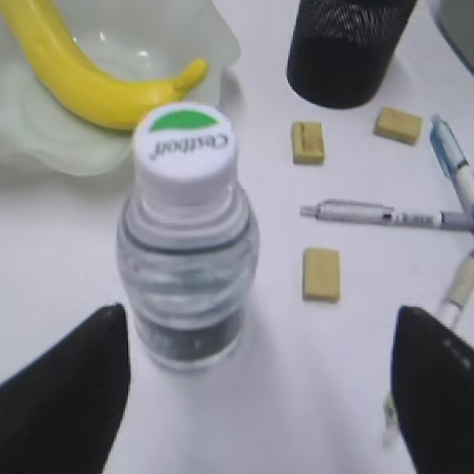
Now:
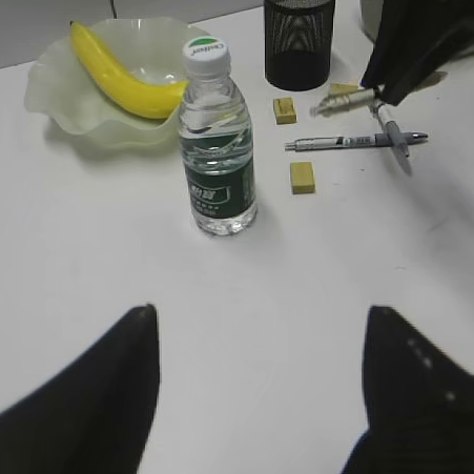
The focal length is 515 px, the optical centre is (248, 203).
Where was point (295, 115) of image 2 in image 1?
[324, 155]
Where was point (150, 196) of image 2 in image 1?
[80, 276]
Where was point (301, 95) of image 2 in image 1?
[335, 116]
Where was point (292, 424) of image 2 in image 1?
out of view
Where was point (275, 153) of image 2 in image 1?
[285, 218]
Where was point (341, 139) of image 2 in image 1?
[389, 212]
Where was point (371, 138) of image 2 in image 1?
[435, 218]
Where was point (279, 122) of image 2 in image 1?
[296, 161]
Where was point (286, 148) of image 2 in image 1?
[303, 212]
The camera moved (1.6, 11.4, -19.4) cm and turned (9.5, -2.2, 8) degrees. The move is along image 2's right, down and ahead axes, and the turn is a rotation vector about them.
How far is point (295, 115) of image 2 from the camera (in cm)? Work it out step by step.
In image 1: (324, 155)
Lens distortion: small
Without the rotation = (324, 155) rotated by (-9.5, 2.2, -8) degrees = (343, 229)
Shift in y = 229 - 115 = 114 px
Pixels from centre = 229 - 203 = 26 px
Depth = (focal length * move down - pixels from centre * move ahead) / shift = (515 * 11.4 - 26 * (-19.4)) / 114 = (5871 - (-504.4)) / 114 = 6375.4 / 114 = 55.9 cm
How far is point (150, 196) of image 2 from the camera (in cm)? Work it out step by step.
In image 1: (80, 276)
Lens distortion: small
Without the rotation = (80, 276) rotated by (-9.5, 2.2, -8) degrees = (113, 387)
Shift in y = 387 - 196 = 191 px
Pixels from centre = 387 - 203 = 184 px
Depth = (focal length * move down - pixels from centre * move ahead) / shift = (515 * 11.4 - 184 * (-19.4)) / 191 = (5871 - (-3569.6)) / 191 = 9440.6 / 191 = 49.4 cm
